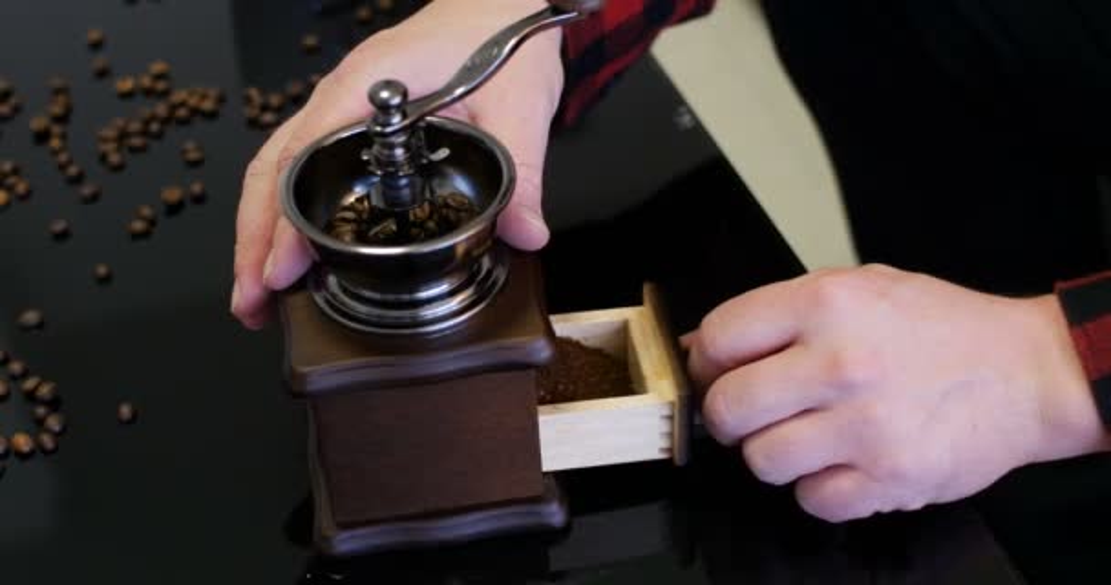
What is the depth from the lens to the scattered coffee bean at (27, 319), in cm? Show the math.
Edge pixels: (14, 319), (44, 319)
Physical size across the view ≈ 2.2 cm
Apparent size = 44 - 14 = 30 px
Focal length ≈ 1290 px
Distance = focal length · physical size / apparent size = 1290 · 2.2 / 30 = 94.6 cm
